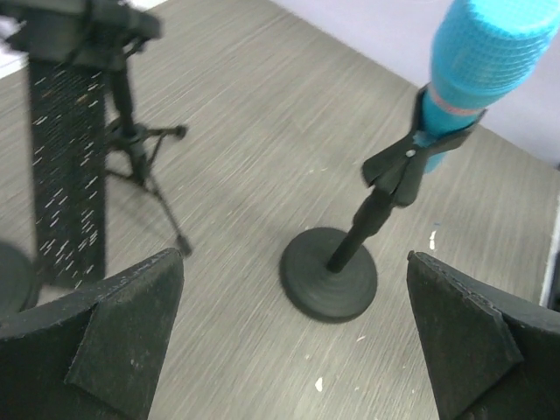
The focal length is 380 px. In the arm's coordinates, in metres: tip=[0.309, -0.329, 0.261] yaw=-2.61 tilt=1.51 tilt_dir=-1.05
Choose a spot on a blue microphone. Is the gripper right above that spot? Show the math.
Blue microphone: pixel (495, 34)
Going straight down, the gripper lands at: (241, 386)
Error right in the image ≈ 0.060 m
Error up in the image ≈ 0.061 m
Image right, in the arm's axes = (cos(yaw), sin(yaw)) = (cos(-2.61), sin(-2.61)) = (-0.862, -0.507)
Image up, in the arm's axes = (-sin(yaw), cos(yaw)) = (0.507, -0.862)
Move = error right · image right + error up · image up = 0.060 · (-0.862, -0.507) + 0.061 · (0.507, -0.862) = (-0.021, -0.083) m
Goal = tip + move = (0.309, -0.329) + (-0.021, -0.083) = (0.288, -0.412) m
Distance to move = √((-0.021)² + (-0.083)²) = 0.086 m
Lined up (within 0.02 m)? 0.086 ≥ 0.02, so no
